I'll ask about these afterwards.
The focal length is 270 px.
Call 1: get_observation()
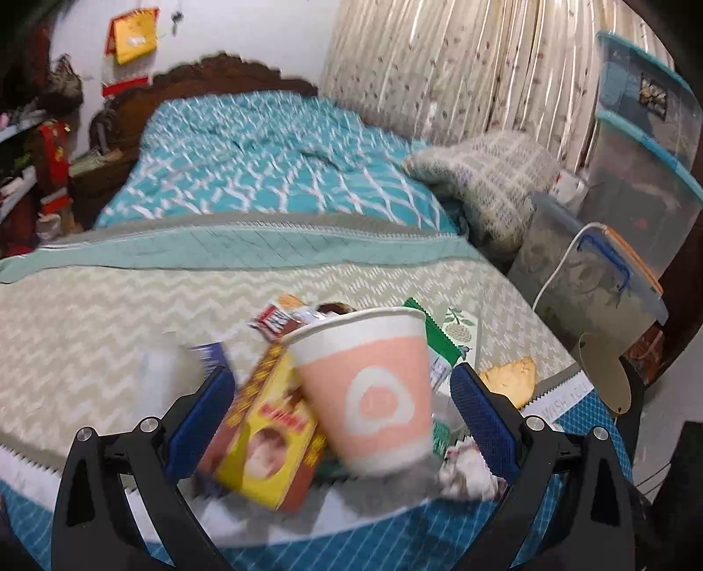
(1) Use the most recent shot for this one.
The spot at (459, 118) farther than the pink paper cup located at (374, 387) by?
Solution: 98.7 cm.
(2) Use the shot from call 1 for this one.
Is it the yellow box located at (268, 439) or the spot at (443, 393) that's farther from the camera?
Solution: The spot at (443, 393).
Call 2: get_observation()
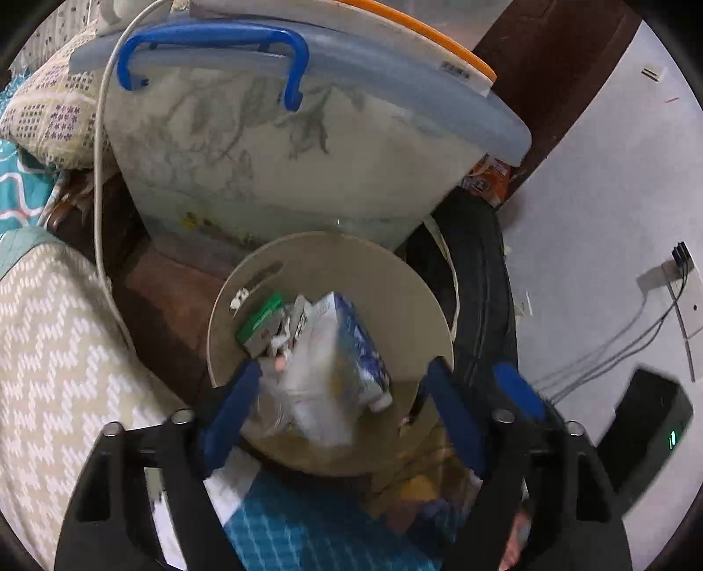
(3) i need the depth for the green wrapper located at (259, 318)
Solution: 27.1 cm.
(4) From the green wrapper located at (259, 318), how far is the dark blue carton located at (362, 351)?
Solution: 11.1 cm.
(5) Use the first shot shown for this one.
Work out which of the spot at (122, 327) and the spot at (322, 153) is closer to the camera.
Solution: The spot at (122, 327).
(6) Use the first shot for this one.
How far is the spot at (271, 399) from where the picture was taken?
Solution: 15.5 cm.
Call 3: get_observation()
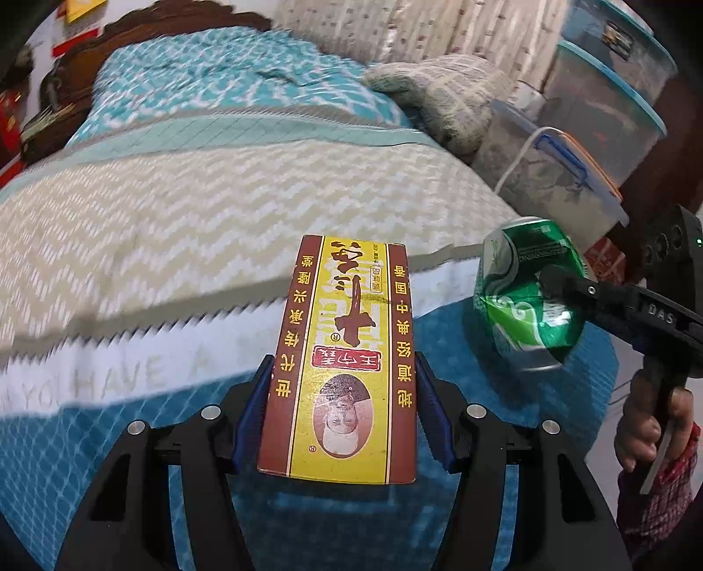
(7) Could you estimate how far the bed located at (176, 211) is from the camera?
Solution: 21.0 cm.
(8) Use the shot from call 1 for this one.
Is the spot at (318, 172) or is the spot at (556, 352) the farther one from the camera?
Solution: The spot at (318, 172).
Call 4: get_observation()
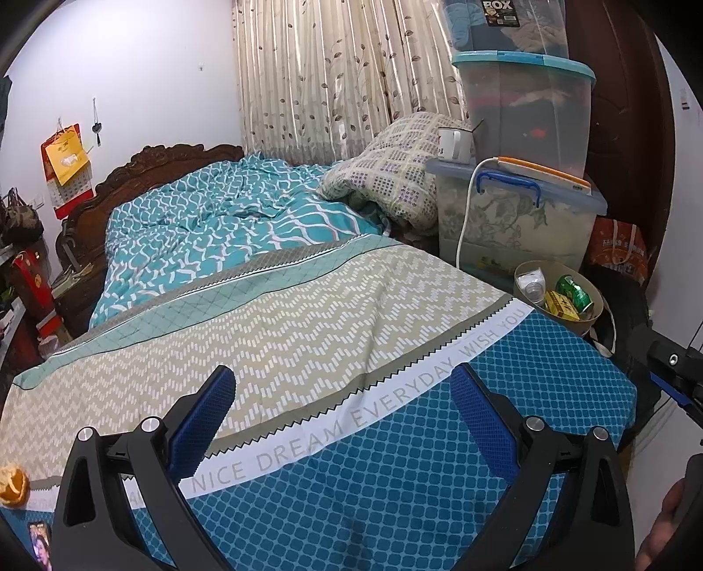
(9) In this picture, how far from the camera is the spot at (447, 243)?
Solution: 69.8 cm.
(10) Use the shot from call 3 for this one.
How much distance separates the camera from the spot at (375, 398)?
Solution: 9.8 cm.
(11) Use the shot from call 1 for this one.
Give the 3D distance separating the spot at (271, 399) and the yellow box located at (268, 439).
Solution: 2.7 cm.
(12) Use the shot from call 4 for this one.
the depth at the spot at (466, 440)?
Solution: 21.9 cm.
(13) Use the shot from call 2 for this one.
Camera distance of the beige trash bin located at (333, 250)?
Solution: 26.8 cm.
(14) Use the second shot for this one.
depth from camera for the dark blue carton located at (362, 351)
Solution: 27.0 cm.
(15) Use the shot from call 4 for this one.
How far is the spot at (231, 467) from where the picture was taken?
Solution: 21.5 cm.
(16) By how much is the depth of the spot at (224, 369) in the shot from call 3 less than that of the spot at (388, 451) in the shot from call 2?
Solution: 5.0 cm.
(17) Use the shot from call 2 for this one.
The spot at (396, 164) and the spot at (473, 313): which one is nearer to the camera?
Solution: The spot at (396, 164).
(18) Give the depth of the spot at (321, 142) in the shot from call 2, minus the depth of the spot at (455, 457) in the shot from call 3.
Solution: 11.8 cm.
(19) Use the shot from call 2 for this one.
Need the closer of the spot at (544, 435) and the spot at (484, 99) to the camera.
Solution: The spot at (544, 435).
